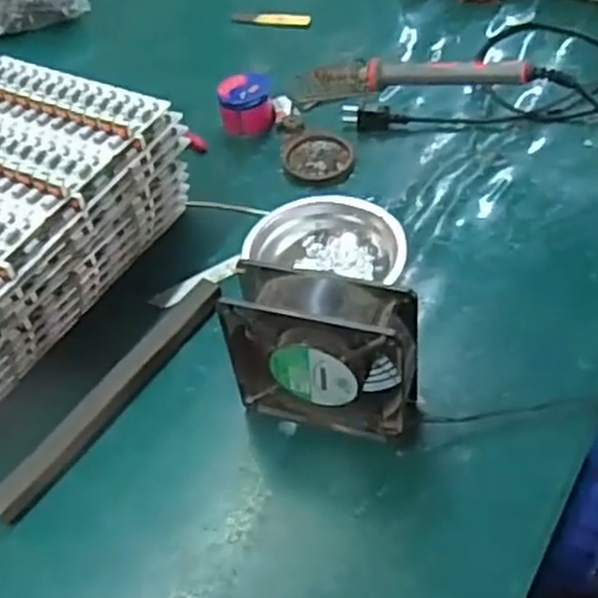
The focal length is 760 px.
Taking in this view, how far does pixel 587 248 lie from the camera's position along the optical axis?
2.033 ft

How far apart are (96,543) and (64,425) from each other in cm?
9.2

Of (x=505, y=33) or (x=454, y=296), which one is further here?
(x=505, y=33)

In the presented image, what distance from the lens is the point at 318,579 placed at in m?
0.473

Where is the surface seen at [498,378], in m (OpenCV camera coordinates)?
(0.143, 0.057, 0.550)

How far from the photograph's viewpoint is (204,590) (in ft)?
1.572

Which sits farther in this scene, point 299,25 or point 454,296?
point 299,25

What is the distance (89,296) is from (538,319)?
356 mm

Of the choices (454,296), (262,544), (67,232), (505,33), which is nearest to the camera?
(262,544)

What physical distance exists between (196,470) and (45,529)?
109mm

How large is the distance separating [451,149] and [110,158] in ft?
1.083

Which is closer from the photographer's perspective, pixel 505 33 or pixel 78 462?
pixel 78 462

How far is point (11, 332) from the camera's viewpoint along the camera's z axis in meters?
0.546

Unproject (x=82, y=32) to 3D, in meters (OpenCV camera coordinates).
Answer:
(-0.281, -0.346, 0.973)

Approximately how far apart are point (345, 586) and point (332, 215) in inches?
11.25

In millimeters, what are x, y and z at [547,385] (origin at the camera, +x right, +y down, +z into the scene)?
(172, 60, 533)

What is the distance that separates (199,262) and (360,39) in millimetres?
358

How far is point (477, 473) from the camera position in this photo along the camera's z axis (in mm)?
493

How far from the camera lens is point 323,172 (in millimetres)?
712

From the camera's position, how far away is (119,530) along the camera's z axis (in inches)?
20.22

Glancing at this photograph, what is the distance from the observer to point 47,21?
3.059ft

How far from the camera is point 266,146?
75.0cm

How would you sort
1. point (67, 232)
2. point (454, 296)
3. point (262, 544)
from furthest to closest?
point (454, 296), point (67, 232), point (262, 544)
